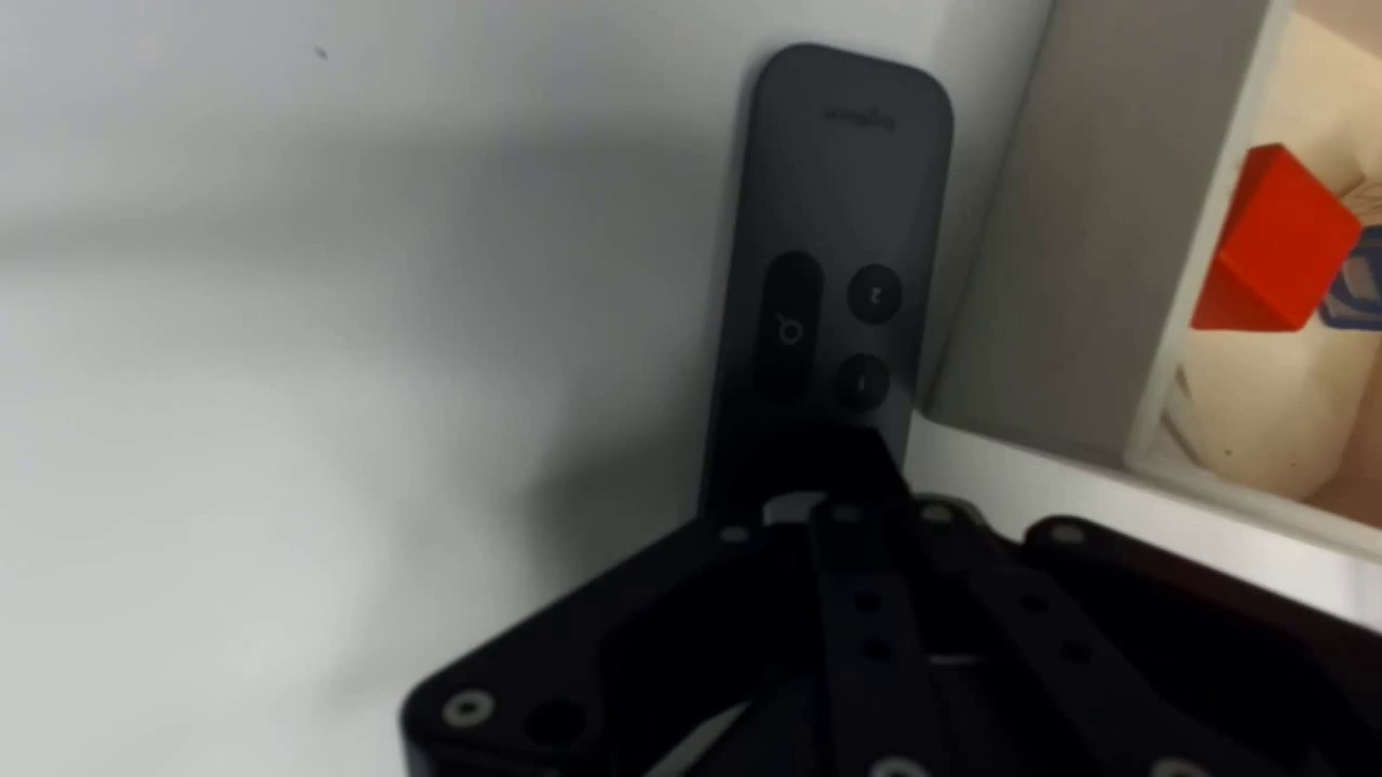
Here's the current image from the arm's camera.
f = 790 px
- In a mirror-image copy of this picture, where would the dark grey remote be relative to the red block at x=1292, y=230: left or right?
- right
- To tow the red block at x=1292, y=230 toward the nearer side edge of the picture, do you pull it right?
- yes
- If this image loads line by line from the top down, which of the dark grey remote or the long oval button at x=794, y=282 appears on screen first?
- the dark grey remote
